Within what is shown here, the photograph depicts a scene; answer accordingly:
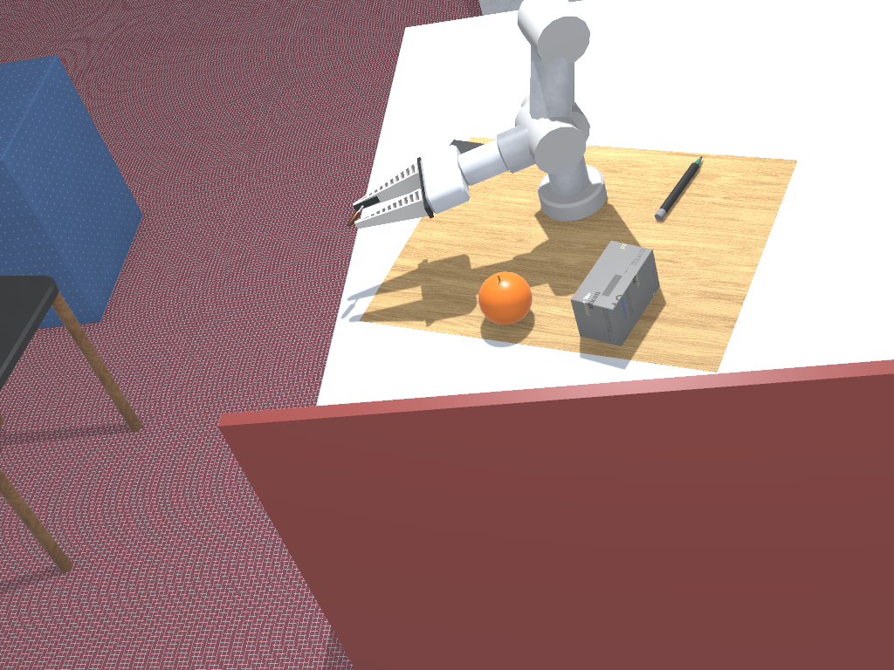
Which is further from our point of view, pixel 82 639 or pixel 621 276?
pixel 82 639

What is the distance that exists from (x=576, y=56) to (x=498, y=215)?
0.327 meters

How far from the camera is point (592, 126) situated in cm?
221.7

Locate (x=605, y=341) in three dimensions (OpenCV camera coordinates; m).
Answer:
(0.218, 0.009, 1.872)

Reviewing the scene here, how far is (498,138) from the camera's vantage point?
1926 millimetres

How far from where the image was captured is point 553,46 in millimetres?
1860

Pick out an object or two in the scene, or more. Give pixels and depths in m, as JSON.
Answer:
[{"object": "box", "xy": [615, 293], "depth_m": 1.831}]

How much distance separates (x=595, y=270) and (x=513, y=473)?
0.370 m

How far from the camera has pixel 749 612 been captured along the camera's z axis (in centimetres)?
179.3

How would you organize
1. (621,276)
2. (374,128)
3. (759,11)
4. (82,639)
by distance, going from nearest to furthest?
(621,276)
(759,11)
(82,639)
(374,128)

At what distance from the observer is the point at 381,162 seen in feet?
7.520

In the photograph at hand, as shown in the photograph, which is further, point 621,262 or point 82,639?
point 82,639

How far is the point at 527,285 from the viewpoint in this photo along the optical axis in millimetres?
1920

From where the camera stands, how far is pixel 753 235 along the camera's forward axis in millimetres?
1948

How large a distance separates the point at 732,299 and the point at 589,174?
334 millimetres

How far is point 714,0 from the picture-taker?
7.810 ft

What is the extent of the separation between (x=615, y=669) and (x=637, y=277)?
22.08 inches

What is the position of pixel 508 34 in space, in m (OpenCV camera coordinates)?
(0.112, -0.546, 2.468)
